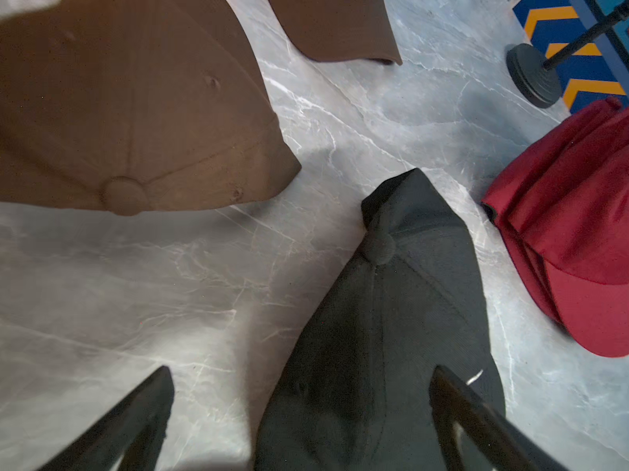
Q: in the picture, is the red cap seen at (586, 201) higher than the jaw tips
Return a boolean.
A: True
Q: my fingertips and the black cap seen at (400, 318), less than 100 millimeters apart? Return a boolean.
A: True
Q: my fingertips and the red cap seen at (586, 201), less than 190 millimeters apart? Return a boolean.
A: False
